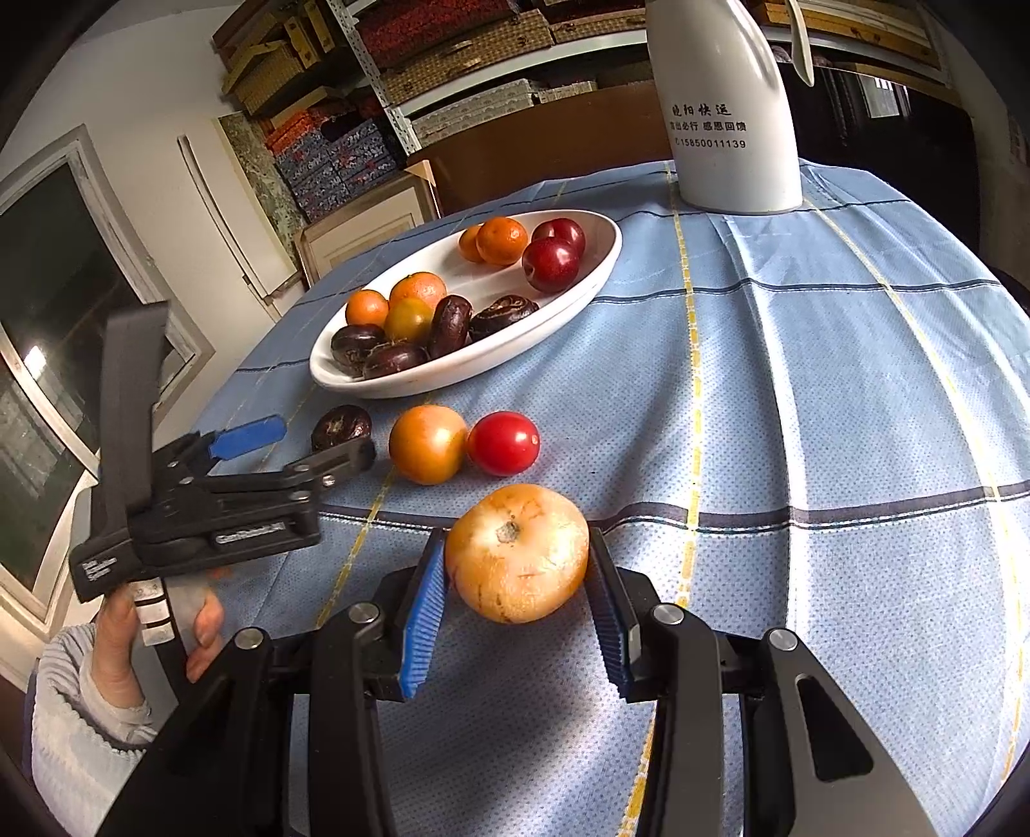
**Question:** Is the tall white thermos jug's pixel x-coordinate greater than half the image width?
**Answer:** Yes

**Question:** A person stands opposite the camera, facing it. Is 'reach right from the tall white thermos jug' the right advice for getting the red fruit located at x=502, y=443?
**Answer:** Yes

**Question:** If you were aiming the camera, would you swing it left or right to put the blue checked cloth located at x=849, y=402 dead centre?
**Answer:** Right

